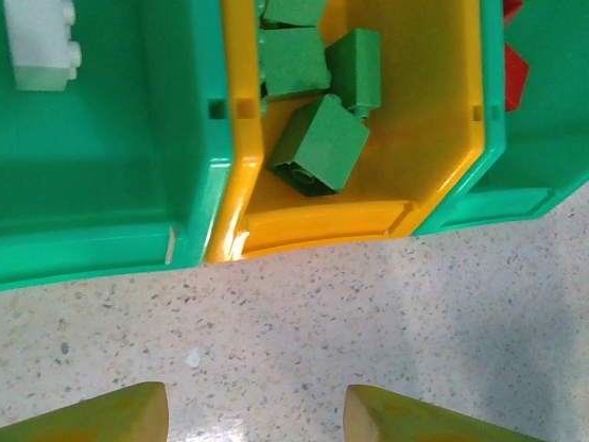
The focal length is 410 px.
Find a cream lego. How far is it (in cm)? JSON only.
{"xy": [42, 41], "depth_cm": 15.1}
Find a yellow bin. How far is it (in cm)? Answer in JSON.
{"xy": [333, 218], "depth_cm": 19.6}
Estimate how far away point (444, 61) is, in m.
0.188
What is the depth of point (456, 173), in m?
0.192
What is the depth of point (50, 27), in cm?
15.1
